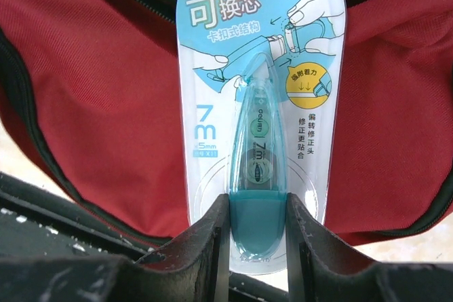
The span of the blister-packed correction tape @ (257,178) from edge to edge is 2.5 centimeters.
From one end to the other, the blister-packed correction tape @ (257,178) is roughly 9.6 centimeters.
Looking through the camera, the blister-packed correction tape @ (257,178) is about 13.3 centimeters away.
